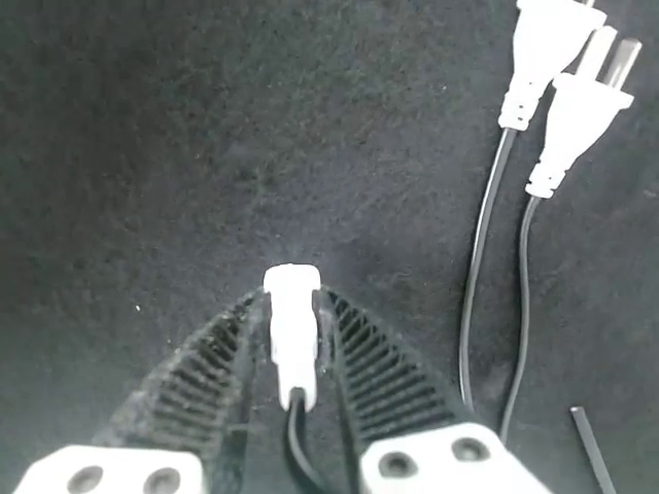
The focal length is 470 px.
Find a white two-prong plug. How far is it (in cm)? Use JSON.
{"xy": [290, 341], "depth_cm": 12.2}
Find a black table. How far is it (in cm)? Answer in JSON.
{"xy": [155, 154], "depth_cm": 15.2}
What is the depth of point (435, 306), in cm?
17.2
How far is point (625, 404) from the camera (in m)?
0.19
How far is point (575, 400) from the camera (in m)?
0.19
